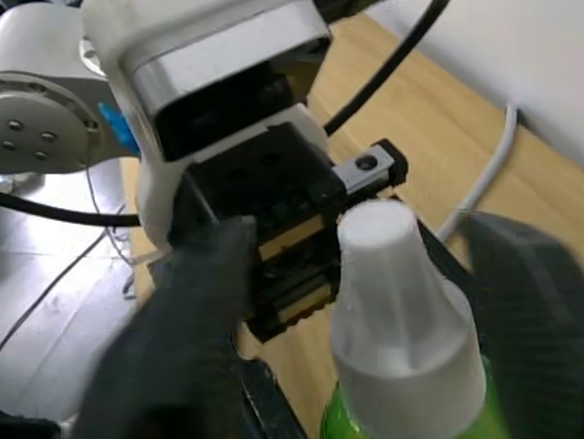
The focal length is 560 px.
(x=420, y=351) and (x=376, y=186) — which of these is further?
(x=376, y=186)

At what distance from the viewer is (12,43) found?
8.58 inches

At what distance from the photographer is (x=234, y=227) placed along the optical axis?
3.46 inches

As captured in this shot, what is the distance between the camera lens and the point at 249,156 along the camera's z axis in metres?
0.144

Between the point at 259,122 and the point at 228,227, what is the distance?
57 mm

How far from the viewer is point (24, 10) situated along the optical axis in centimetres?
23.2

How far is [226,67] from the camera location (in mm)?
105

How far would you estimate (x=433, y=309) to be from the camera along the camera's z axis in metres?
0.095

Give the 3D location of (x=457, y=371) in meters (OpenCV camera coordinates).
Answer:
(0.029, 0.027, 0.098)

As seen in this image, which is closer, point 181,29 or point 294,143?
point 181,29

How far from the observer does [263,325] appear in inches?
6.36

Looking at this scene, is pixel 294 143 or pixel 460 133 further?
pixel 460 133

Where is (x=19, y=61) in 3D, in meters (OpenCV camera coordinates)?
(-0.106, -0.061, 0.212)

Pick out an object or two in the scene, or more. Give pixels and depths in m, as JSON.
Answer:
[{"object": "white cap", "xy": [402, 308], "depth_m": 0.093}]

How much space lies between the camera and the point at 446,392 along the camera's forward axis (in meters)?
0.098
